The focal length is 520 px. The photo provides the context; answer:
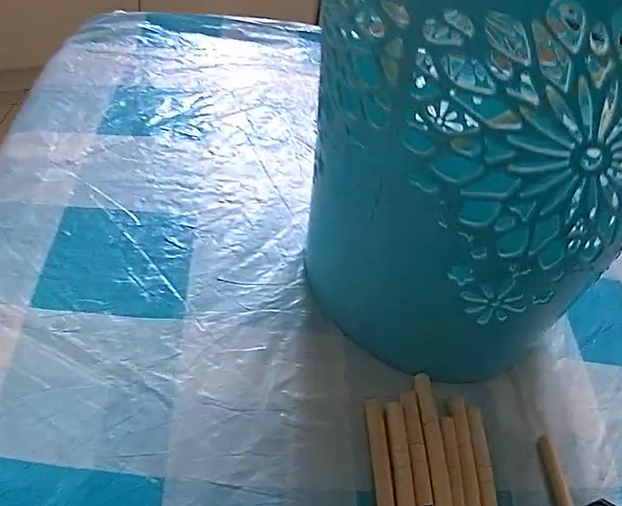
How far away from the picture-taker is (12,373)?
0.453ft

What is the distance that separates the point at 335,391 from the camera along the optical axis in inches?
6.33

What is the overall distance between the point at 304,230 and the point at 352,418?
8.4cm

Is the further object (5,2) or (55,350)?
(5,2)

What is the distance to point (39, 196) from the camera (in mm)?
199

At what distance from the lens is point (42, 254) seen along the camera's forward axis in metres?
0.176

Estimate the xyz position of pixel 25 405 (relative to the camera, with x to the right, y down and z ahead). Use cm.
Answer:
(-8.5, 4.3, 13.2)

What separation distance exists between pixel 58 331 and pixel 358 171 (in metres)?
0.107

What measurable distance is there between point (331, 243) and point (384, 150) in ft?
0.144

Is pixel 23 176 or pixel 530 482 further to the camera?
pixel 23 176

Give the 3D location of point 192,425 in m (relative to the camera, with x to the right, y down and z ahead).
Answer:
(-0.034, 0.050, 0.141)

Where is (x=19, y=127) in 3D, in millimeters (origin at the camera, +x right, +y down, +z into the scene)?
(-145, -73, 233)

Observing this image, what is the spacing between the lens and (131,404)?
14.1cm

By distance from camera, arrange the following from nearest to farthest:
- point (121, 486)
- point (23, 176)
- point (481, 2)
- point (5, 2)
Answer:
point (481, 2) → point (121, 486) → point (23, 176) → point (5, 2)

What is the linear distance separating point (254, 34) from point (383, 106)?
0.866 ft

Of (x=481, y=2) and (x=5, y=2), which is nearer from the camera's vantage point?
(x=481, y=2)

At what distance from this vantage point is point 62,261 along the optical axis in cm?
17.6

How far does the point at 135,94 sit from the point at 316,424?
0.208 metres

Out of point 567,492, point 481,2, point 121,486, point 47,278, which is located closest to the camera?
point 481,2

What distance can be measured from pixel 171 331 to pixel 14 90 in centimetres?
119.4

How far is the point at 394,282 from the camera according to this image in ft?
0.497

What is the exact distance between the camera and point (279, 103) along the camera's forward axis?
0.929ft

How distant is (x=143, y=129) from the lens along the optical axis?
245mm
